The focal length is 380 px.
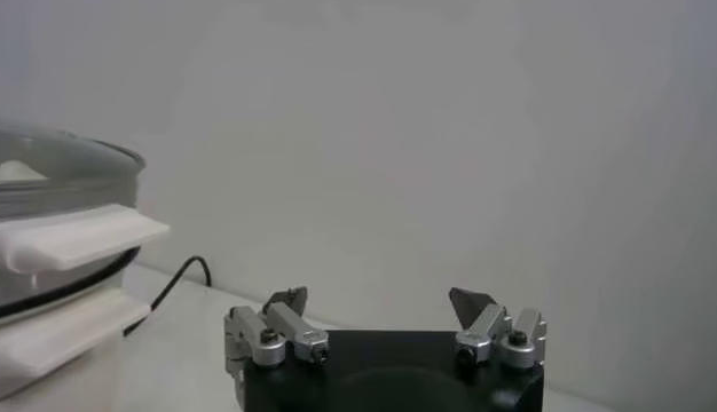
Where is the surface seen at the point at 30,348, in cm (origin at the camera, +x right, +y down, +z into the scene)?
(-16.8, 7.3, 19.2)

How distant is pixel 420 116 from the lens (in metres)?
0.49

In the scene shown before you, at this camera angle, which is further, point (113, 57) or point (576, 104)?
point (113, 57)

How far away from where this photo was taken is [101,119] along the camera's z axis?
0.61m

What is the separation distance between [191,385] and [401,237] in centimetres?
30.3

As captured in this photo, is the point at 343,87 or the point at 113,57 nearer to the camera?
the point at 343,87

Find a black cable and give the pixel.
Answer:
(175, 280)

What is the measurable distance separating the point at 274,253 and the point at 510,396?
0.48 meters

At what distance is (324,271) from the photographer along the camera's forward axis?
1.820 ft

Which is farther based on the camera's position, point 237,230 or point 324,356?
point 237,230

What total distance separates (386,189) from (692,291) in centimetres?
39.4

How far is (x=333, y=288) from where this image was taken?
1.820 ft

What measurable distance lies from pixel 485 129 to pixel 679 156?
8.70 inches

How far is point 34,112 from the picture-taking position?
642mm

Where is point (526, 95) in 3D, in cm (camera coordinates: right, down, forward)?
(20.6, -13.6, 45.7)

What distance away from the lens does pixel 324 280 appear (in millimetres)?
557

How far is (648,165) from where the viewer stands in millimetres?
436

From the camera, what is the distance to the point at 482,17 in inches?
17.90
